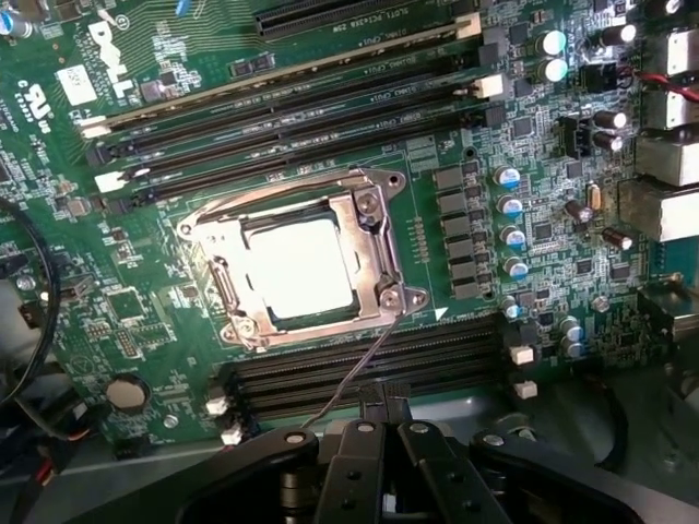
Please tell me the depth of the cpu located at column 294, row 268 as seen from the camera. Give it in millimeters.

About 190 mm.

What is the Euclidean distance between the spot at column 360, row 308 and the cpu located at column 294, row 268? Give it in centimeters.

They're about 3.6 cm apart.

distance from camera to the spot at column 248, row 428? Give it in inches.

8.8 in.

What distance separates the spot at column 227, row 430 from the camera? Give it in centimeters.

21.8 cm, roughly.

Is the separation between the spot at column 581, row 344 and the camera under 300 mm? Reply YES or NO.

YES

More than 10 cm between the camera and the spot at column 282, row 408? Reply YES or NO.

YES

